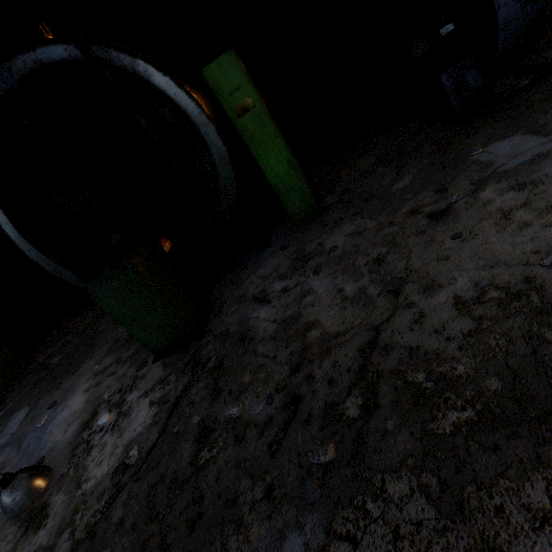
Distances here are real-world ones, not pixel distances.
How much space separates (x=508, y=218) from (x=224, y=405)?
305cm

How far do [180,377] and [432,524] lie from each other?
2.96 metres

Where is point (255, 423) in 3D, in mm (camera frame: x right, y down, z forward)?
(-167, 1211, 2704)

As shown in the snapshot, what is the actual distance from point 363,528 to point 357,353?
1.20m

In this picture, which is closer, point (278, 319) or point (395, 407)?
point (395, 407)

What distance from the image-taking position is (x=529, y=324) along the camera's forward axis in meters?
2.06

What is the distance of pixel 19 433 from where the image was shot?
523 cm

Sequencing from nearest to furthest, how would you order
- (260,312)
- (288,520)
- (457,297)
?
(288,520), (457,297), (260,312)

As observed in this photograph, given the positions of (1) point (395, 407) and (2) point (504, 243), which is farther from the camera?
(2) point (504, 243)

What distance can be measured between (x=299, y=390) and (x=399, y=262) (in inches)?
62.4

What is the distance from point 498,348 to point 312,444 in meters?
1.36

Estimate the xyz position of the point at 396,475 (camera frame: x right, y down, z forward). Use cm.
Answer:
(68, 112, 183)

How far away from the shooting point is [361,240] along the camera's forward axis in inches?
157

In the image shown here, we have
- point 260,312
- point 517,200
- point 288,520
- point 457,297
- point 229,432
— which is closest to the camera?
point 288,520

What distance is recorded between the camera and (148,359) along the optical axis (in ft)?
15.4

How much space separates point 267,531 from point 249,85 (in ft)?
15.2

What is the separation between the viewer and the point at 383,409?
7.13 ft

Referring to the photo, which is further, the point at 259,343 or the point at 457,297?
the point at 259,343

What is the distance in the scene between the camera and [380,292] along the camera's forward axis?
3078 millimetres

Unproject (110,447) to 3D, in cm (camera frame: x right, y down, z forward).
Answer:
(-176, 184, 358)

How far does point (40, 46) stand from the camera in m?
4.10

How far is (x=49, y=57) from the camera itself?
4.15 metres

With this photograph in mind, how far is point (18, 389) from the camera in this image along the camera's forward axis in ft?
23.0
